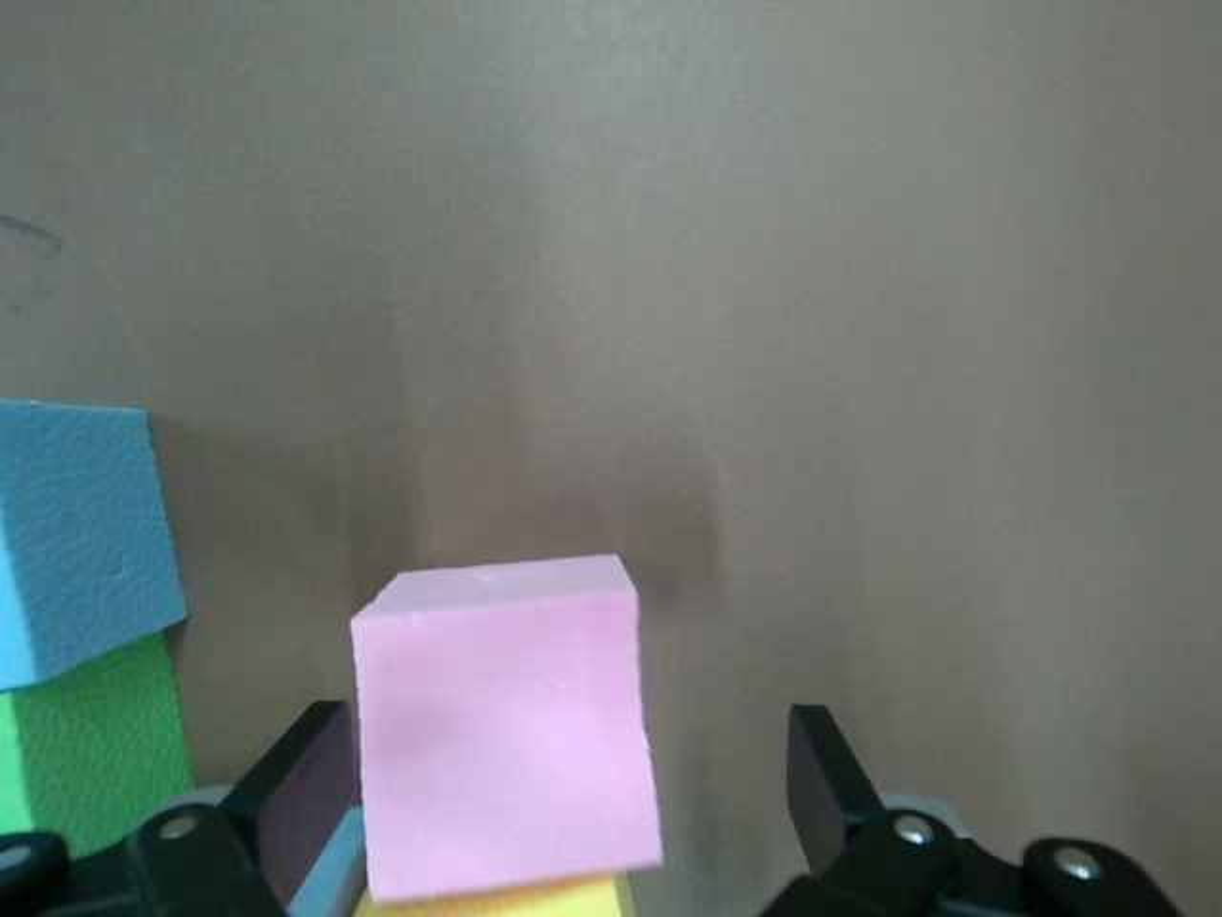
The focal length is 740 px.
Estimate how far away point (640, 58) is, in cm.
21.2
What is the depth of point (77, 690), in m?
0.17
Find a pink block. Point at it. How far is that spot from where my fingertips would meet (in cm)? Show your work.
Where the fingertips would meet: pixel (570, 746), depth: about 16.4 cm
Pink block: pixel (506, 774), depth: about 15.4 cm
Ahead = object depth - fingertip depth = 15.4 - 16.4 = -1.0 cm
Right of the fingertips: about -1.3 cm
Down from the fingertips: about 0.2 cm
Straight-line distance = sqrt(ahead^2 + right^2 + down^2) = sqrt((-1.0)^2 + (-1.3)^2 + 0.2^2) = 1.7 cm
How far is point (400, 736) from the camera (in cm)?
15.0
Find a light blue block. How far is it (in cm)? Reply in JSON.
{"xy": [333, 887], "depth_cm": 17.0}
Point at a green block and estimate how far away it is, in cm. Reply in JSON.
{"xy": [90, 736], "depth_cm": 17.0}
